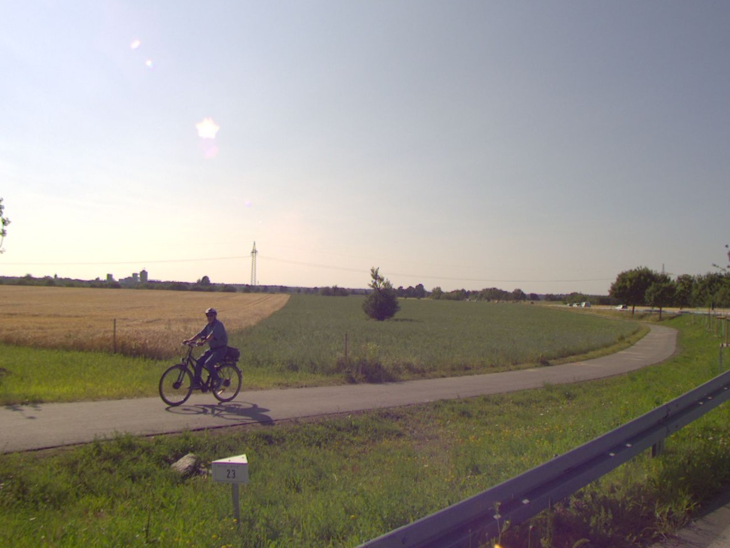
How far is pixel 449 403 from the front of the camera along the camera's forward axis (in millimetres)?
12209

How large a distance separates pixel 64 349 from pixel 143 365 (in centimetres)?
491

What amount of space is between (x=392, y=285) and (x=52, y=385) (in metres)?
66.8

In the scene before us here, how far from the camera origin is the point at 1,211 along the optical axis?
13305 mm

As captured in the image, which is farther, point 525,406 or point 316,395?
point 525,406

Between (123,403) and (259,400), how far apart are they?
2555mm

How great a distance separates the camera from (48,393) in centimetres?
1030

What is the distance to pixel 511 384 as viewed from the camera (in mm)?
17249

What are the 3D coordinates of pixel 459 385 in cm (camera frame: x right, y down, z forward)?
(255, 292, 1636)

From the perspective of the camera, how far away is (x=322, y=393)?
512 inches

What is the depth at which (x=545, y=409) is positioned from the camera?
1331 cm

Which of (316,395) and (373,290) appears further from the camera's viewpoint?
(373,290)

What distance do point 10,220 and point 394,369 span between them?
11274 mm

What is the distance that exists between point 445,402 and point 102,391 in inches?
271

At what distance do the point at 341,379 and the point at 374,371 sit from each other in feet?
4.75

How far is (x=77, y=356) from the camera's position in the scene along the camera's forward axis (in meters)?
16.9

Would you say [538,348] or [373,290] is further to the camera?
[373,290]

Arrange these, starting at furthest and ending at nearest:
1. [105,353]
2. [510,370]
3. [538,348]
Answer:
[538,348], [510,370], [105,353]

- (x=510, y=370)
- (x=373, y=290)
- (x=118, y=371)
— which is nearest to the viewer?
(x=118, y=371)

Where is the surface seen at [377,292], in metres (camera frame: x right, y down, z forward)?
(1.57, 2.33, 75.77)

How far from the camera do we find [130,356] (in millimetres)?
17806

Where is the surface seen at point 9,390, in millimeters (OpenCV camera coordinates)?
(-6641, 2102, 10526)

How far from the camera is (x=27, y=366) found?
44.3 ft
